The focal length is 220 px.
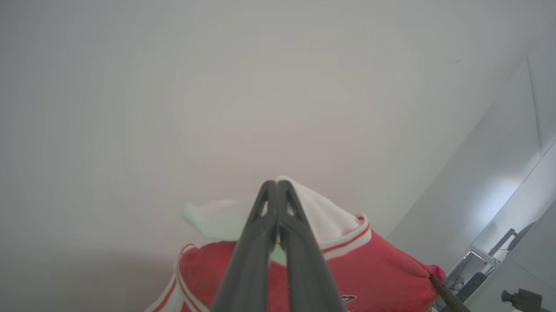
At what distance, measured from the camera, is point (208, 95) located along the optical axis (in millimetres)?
245

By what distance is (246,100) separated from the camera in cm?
26.3

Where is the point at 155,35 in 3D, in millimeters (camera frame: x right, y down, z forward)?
(-128, -126, 221)

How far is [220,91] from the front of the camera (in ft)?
0.815

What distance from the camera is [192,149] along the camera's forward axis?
265mm

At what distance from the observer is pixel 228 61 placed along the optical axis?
0.243 meters

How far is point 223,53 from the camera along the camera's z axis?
0.786 ft

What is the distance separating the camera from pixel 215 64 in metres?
0.240

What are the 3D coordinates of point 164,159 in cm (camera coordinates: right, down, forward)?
(-13.7, 0.4, 26.4)

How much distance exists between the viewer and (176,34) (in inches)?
8.79

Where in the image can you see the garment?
(379,274)
